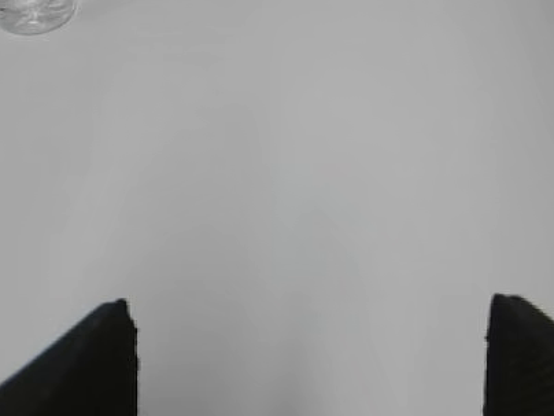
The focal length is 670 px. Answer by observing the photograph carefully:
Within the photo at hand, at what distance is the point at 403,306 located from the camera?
0.375 m

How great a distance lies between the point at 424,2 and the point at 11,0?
301 millimetres

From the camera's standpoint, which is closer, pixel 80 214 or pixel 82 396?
pixel 82 396

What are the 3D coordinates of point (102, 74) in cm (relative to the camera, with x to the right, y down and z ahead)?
(-11.9, -9.1, 47.0)

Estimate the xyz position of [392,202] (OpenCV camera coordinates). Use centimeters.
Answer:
(7.2, -0.3, 41.5)

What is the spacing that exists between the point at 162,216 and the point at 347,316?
0.125 m

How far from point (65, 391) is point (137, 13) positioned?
0.455m

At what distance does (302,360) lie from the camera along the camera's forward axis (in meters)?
0.357

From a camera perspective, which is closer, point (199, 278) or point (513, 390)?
point (513, 390)

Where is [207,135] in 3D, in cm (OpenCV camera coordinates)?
(-4.5, -4.7, 44.2)

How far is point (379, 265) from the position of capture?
0.390m

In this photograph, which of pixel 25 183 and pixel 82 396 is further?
pixel 25 183

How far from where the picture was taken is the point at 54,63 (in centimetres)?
47.5

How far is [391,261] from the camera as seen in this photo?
392 mm

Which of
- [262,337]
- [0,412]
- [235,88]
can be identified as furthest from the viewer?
[235,88]

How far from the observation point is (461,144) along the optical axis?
1.454 feet

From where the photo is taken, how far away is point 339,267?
1.275 feet

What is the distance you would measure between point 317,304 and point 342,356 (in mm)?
33

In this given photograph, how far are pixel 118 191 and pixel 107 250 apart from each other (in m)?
0.042

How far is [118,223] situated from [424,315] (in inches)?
7.29

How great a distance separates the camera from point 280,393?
1.138 ft

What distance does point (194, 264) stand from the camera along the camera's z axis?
0.388m

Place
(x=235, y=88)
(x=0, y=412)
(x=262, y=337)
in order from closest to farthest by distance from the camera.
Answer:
(x=0, y=412) → (x=262, y=337) → (x=235, y=88)
